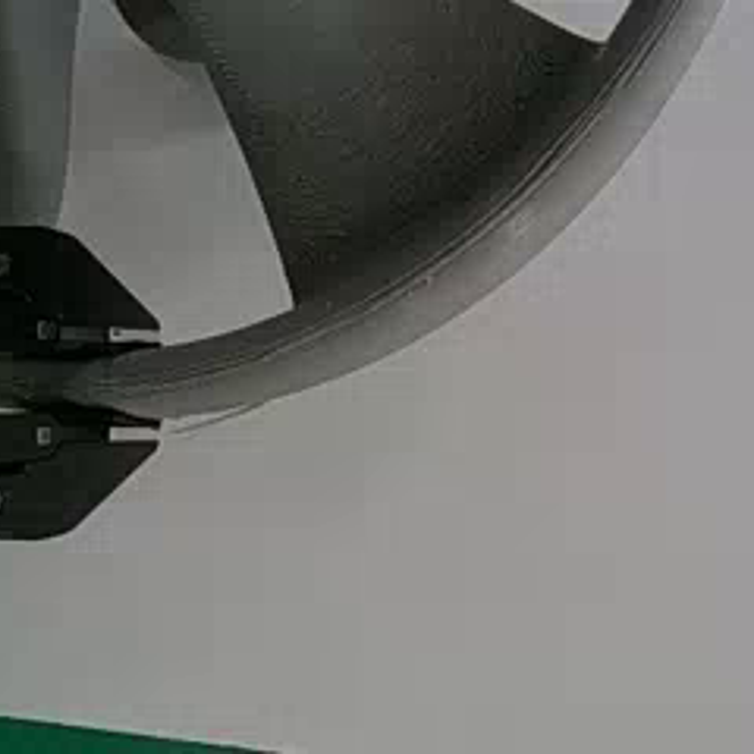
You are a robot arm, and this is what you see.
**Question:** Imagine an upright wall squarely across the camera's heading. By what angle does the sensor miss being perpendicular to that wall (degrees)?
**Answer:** 10 deg

